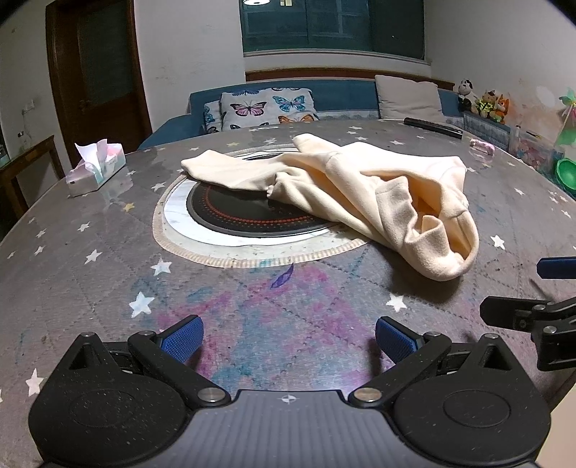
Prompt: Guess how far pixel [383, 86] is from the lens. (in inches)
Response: 65.0

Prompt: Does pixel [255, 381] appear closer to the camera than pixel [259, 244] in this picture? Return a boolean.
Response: True

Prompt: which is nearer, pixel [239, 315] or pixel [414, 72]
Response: pixel [239, 315]

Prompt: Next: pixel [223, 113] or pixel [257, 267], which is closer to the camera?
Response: pixel [257, 267]

